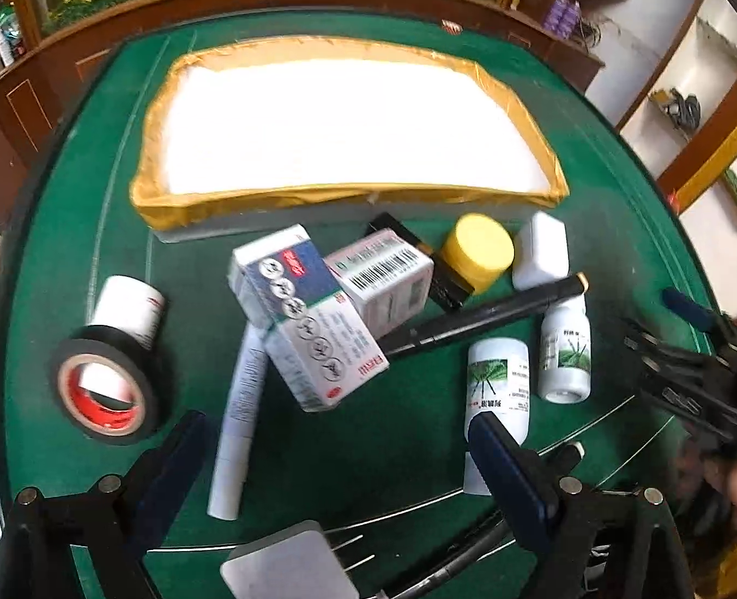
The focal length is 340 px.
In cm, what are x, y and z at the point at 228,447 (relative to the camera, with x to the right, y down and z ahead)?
(-6.1, 6.6, 12.8)

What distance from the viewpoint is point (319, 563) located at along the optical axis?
102 mm

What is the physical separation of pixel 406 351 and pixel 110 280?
0.493 feet

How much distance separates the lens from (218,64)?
0.22 metres

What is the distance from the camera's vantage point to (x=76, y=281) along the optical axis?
6.01 inches

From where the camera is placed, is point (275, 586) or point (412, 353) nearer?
point (275, 586)

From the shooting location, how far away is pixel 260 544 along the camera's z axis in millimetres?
107

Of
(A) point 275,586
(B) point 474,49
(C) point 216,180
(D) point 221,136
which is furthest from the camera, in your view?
(B) point 474,49

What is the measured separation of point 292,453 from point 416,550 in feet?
0.26

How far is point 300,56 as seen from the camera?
0.23 meters

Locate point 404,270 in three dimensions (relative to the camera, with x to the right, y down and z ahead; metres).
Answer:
(0.016, -0.013, 0.147)

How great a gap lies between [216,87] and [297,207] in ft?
0.59

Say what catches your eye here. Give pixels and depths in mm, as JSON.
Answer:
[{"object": "yellow-lidded jar", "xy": [479, 251], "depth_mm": 173}, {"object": "round green felt-topped table", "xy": [400, 460], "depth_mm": 148}, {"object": "white plug adapter", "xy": [287, 578], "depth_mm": 95}, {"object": "black marker pen", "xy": [481, 313], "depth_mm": 164}]

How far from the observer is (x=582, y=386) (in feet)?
0.49

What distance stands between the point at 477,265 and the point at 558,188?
0.11m

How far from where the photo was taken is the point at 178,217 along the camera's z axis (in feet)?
0.47

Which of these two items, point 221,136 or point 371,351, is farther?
point 221,136

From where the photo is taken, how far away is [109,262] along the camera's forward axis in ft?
0.54
